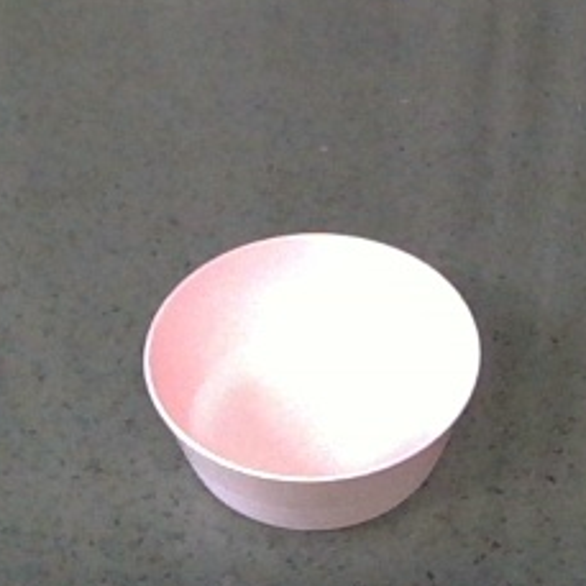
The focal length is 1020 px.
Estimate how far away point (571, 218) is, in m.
0.49
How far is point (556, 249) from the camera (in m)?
0.47
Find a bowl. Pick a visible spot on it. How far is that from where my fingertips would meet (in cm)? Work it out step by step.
Where the fingertips would meet: pixel (408, 371), depth ≈ 10.0 cm
Bowl: pixel (313, 359), depth ≈ 39.8 cm
Forward = object depth − fingertip depth = 39.8 − 10.0 = 29.8 cm
Right of the fingertips ≈ -1.4 cm
Down from the fingertips ≈ 6.2 cm
Total distance = √(forward² + right² + down²) = √(29.8² + (-1.4)² + 6.2²) = 30.5 cm
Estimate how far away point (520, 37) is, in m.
0.61
